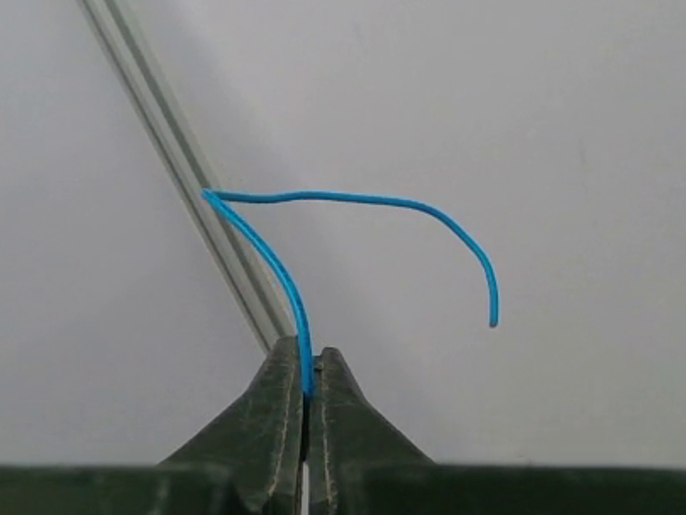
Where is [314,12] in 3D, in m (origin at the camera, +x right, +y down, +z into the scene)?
(-0.019, -0.158, 0.434)

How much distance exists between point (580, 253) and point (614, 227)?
0.029m

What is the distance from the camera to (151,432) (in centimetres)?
61.9

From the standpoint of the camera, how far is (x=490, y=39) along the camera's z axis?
355mm

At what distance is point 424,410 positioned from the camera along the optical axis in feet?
1.965

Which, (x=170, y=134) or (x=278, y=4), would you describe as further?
(x=170, y=134)

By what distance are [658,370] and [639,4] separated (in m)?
0.207

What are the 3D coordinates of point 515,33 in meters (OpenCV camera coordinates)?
(0.088, -0.114, 0.344)

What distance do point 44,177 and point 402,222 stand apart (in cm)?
30.8

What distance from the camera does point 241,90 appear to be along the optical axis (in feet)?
1.748

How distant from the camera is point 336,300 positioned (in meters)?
0.605

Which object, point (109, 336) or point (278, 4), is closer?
point (278, 4)

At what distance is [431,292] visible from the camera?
501 millimetres

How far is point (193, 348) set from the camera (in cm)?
64.5

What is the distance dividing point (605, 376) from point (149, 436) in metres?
0.412

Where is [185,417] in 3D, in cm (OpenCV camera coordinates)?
(-15.5, 15.7, 64.0)

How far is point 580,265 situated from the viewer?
391 mm

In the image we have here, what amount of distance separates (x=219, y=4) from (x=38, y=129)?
191 mm

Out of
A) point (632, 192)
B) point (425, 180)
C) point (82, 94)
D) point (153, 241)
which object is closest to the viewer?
point (632, 192)

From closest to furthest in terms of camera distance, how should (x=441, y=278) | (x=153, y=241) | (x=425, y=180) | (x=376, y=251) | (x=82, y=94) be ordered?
(x=425, y=180) < (x=441, y=278) < (x=376, y=251) < (x=82, y=94) < (x=153, y=241)

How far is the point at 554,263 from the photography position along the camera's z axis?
15.87 inches

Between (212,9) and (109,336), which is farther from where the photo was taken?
(109,336)

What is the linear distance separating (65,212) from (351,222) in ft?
0.823
